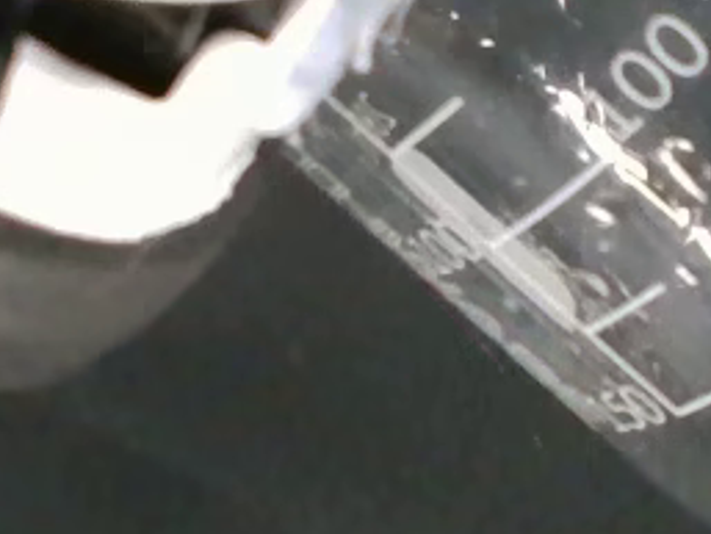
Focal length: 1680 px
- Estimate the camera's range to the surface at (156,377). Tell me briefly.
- Seen from the camera, the surface at (156,377) lies at a depth of 28.0 centimeters.
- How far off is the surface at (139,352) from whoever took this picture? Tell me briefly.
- Relative to the camera, the surface at (139,352) sits at a depth of 27.9 centimeters.
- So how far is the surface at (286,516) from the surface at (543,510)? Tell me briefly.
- Straight-line distance, the surface at (286,516) to the surface at (543,510): 4.8 centimeters.
